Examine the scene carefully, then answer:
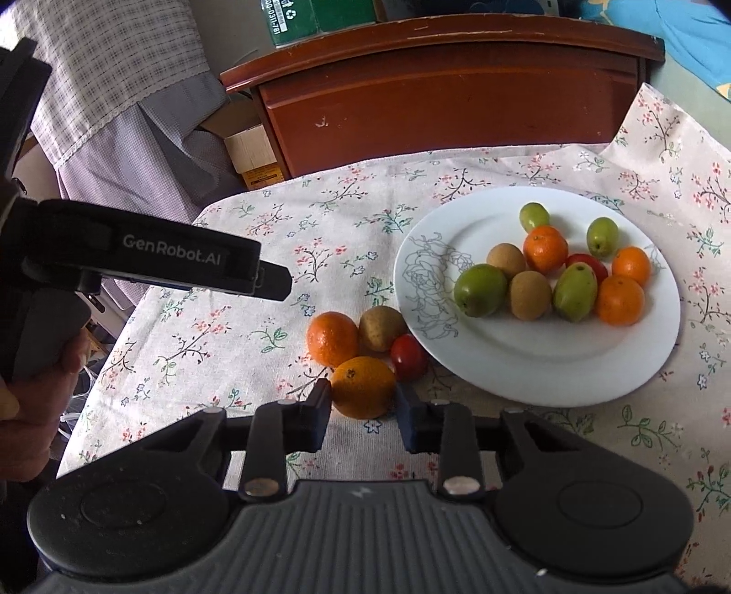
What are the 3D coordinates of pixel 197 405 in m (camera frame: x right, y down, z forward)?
(-0.113, 0.068, 0.208)

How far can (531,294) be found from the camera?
177 millimetres

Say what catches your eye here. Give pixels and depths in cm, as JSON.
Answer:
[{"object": "red fruit", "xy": [408, 357], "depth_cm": 18.3}, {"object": "brown fruit", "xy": [382, 328], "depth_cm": 19.4}, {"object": "white plate", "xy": [539, 366], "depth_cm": 16.4}]

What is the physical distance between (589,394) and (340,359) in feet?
0.447

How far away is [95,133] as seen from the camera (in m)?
0.378

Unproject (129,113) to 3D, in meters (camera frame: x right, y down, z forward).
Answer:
(-0.373, -0.312, 0.387)

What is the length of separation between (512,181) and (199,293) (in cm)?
31.7

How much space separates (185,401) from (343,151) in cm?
31.1

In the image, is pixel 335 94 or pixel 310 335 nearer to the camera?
pixel 310 335

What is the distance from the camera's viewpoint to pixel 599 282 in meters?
0.176

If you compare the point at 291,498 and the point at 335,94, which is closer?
the point at 291,498

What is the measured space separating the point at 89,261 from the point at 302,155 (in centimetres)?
34.3

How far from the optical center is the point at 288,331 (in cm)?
23.9

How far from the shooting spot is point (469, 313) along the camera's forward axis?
0.192 m

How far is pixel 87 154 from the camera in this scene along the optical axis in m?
0.393

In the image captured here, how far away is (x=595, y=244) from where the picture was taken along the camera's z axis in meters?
0.195

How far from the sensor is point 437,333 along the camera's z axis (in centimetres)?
18.9

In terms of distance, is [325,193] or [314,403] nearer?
[314,403]
